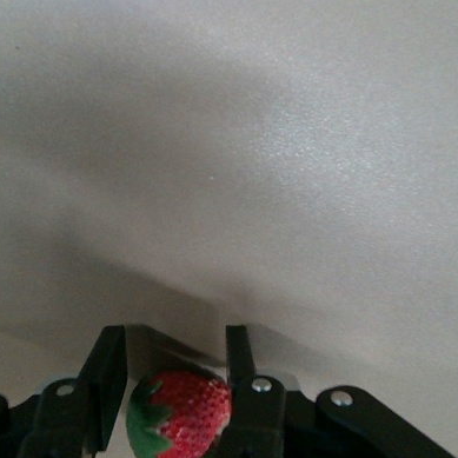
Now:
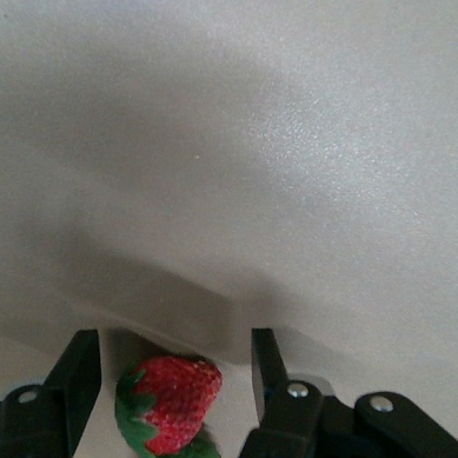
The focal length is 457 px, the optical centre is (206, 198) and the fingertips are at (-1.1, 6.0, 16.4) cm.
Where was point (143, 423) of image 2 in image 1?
[156, 434]
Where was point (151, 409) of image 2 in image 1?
[166, 421]
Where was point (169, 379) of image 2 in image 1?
[185, 394]
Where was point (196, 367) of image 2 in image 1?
[210, 385]
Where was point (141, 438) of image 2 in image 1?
[153, 450]
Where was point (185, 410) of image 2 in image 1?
[198, 426]
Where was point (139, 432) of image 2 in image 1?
[152, 444]
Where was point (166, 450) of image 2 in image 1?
out of view
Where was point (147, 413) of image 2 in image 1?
[162, 425]
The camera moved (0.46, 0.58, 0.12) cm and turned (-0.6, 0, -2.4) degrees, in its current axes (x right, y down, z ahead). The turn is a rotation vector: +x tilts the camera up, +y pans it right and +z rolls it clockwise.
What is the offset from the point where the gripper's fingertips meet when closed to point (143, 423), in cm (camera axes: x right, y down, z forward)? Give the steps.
In image 1: (156, 434)
Lens distortion: small
Without the rotation = (156, 434) rotated by (0.6, 0, 2.4) degrees = (147, 426)
Parallax in x = 147 − 143 = 4 px, too small to triangulate
Depth by eye ≈ 14.9 cm
Right of the camera = (x − centre x) × depth ÷ focal length = (143 − 206) × 14.9 ÷ 457 = -2.1 cm
Down from the camera = (y − centre y) × depth ÷ focal length = (423 − 198) × 14.9 ÷ 457 = 7.3 cm
From the fingertips = (right, down, depth) − fingertips = (-2.1, 7.3, 14.9) − (-1.1, 6.0, 16.4) = (-1.0, 1.3, -1.5) cm
Is that point where the fingertips would close? maybe
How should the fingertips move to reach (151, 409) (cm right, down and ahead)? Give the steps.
In image 1: (166, 421)
Lens distortion: small
Without the rotation = (166, 421) rotated by (0.6, 0, 2.4) degrees = (157, 413)
Parallax in x = 157 − 151 = 6 px, too small to triangulate
Depth by eye ≈ 14.9 cm
Right of the camera = (x − centre x) × depth ÷ focal length = (151 − 206) × 14.9 ÷ 457 = -1.8 cm
Down from the camera = (y − centre y) × depth ÷ focal length = (409 − 198) × 14.9 ÷ 457 = 6.9 cm
From the fingertips = (right, down, depth) − fingertips = (-1.8, 6.9, 14.9) − (-1.1, 6.0, 16.4) = (-0.7, 0.9, -1.5) cm
Is that point where the fingertips would close? yes
